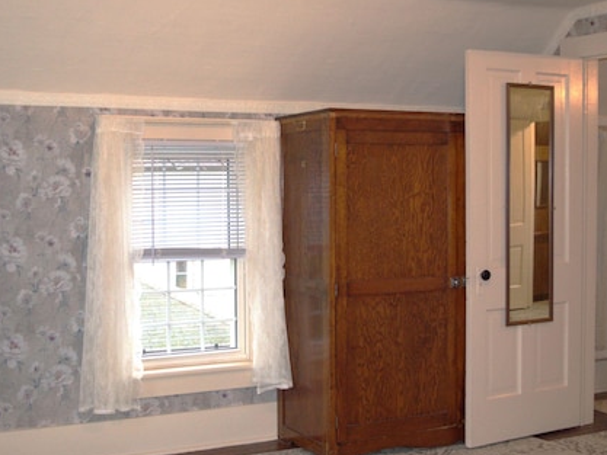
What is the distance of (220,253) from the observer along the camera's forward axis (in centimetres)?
488

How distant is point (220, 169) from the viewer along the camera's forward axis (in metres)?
4.87

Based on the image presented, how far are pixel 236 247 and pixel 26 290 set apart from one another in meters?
1.22

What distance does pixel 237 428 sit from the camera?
16.3ft

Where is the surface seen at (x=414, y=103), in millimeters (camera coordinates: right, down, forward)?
(727, -815, 5502)

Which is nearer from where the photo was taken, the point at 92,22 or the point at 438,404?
the point at 92,22

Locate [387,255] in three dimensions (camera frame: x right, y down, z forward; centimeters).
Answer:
(47, 15, 467)

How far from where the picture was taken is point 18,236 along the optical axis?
14.5ft

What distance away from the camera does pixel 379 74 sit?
5143 mm

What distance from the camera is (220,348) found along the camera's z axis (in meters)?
5.03

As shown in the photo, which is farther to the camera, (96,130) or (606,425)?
(606,425)

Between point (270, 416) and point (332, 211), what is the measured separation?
4.61ft

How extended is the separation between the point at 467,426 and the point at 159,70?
2.66 meters

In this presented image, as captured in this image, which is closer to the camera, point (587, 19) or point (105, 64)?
point (105, 64)

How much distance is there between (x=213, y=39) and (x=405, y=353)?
6.73 feet

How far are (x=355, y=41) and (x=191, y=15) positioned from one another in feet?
3.42

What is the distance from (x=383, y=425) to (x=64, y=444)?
5.80ft

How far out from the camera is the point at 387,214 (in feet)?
15.3

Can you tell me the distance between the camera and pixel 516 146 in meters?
4.88

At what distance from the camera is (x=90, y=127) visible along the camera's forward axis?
4.56 metres

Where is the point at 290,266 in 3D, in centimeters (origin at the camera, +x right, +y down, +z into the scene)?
(-8, 23, 492)
